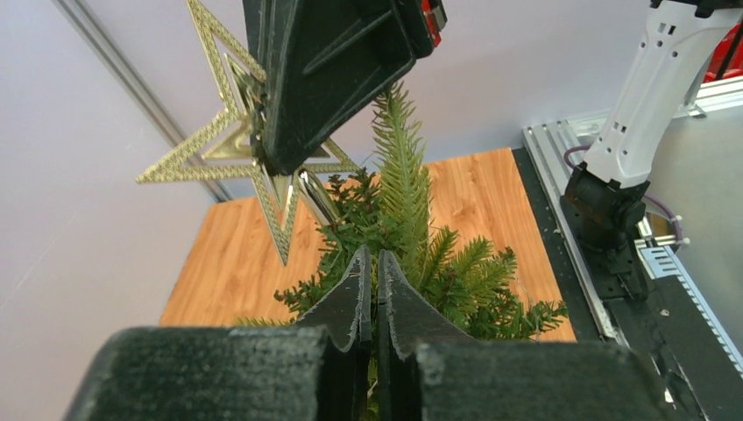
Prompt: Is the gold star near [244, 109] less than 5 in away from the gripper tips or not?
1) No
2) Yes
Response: 2

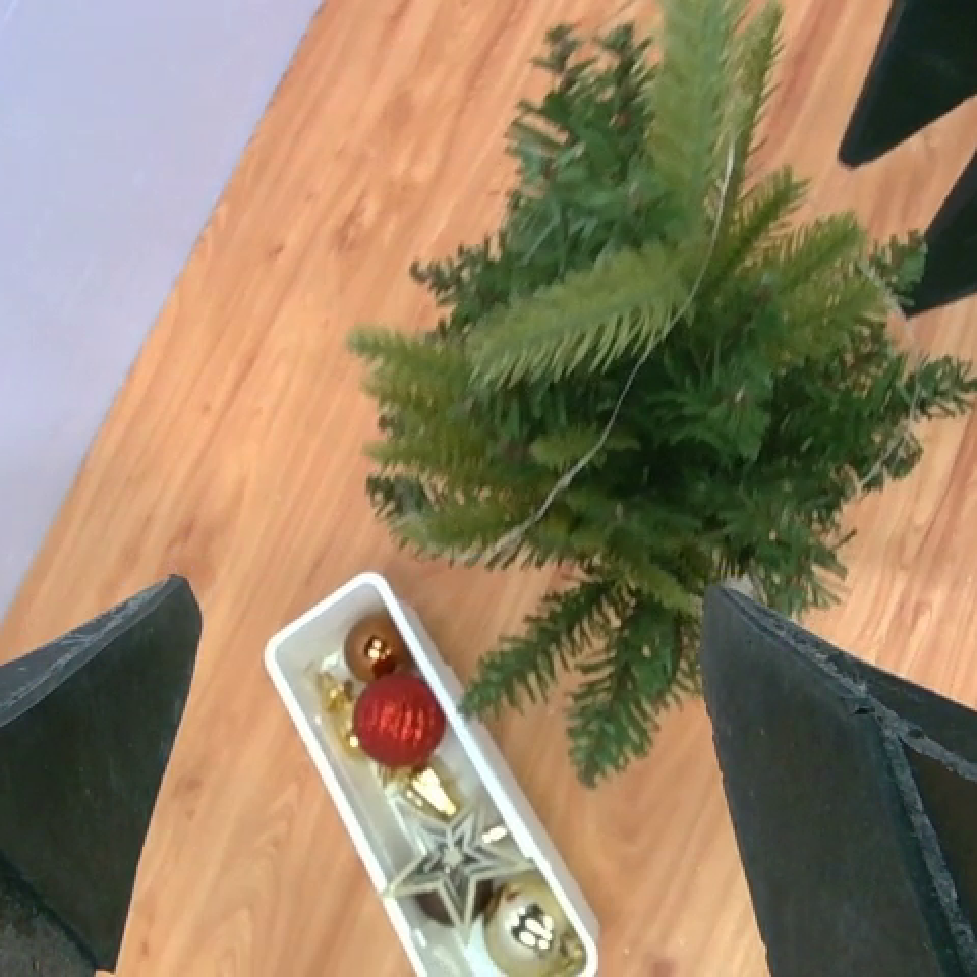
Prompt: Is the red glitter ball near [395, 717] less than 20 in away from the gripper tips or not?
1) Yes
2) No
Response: 1

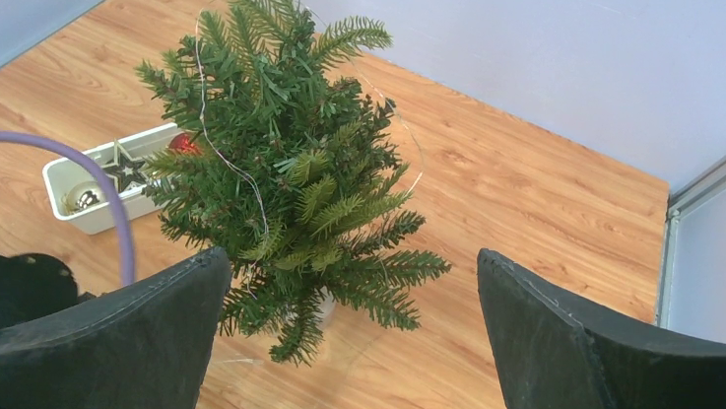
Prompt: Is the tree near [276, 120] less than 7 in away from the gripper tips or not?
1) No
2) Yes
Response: 2

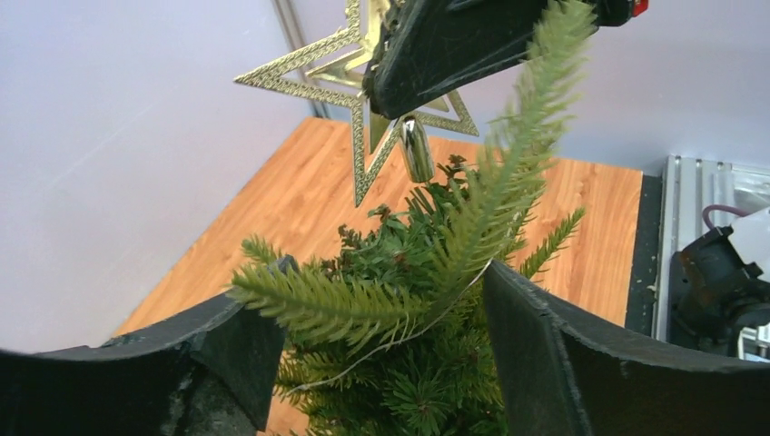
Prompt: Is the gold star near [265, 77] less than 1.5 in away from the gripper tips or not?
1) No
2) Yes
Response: 1

